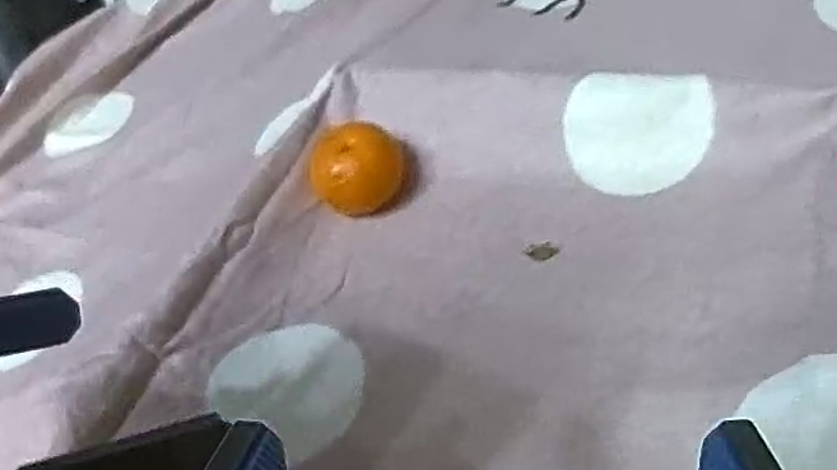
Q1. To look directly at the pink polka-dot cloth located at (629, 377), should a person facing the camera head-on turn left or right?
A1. left

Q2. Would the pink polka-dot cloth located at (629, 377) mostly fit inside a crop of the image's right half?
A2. yes

